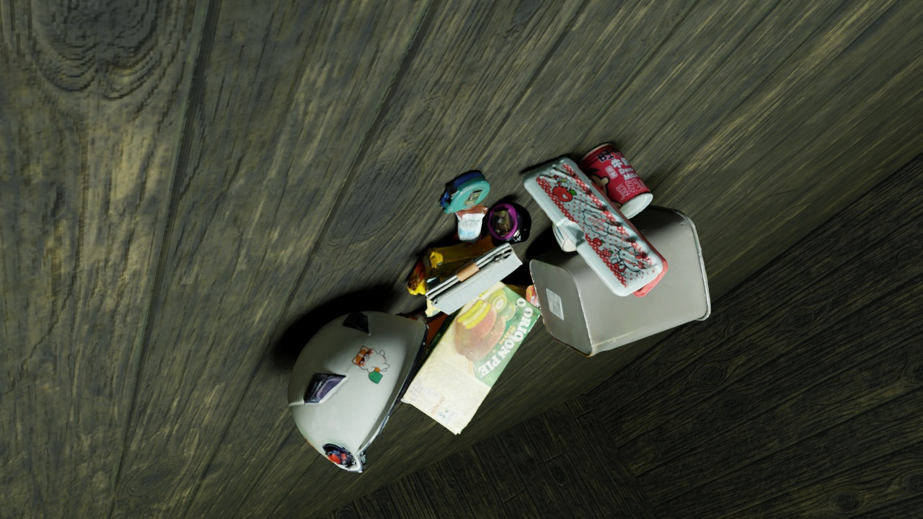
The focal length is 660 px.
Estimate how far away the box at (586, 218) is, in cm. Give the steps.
Edge pixels: (539, 165), (651, 289)
Actual size ≈ 21.5 cm
Apparent size = √((651 − 539)² + (289 − 165)²) = 167 px
Depth = focal length × actual size / apparent size = 660 × 21.5 / 167 = 85.0 cm
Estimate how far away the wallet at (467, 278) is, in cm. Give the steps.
Edge pixels: (427, 307), (513, 250)
Actual size ≈ 14.1 cm
Apparent size = √((513 − 427)² + (307 − 250)²) = 103 px
Depth = focal length × actual size / apparent size = 660 × 14.1 / 103 = 90.3 cm
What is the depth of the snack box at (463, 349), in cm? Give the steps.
Edge pixels: (516, 287), (429, 417)
Actual size ≈ 25.1 cm
Apparent size = √((516 − 429)² + (417 − 287)²) = 156 px
Depth = focal length × actual size / apparent size = 660 × 25.1 / 156 = 106.2 cm
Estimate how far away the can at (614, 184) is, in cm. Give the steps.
Edge pixels: (590, 150), (645, 208)
Actual size ≈ 10.9 cm
Apparent size = √((645 − 590)² + (208 − 150)²) = 80 px
Depth = focal length × actual size / apparent size = 660 × 10.9 / 80 = 89.9 cm
